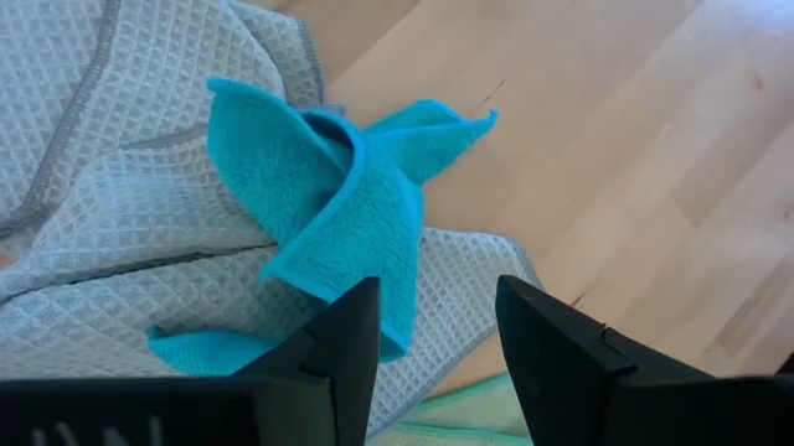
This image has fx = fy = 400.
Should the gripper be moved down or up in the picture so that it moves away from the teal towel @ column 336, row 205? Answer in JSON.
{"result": "down"}
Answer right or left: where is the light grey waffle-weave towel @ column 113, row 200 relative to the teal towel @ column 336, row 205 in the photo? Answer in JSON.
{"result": "left"}
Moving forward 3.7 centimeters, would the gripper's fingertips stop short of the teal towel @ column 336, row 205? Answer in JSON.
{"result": true}
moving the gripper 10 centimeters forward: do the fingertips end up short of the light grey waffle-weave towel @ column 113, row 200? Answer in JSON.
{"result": false}
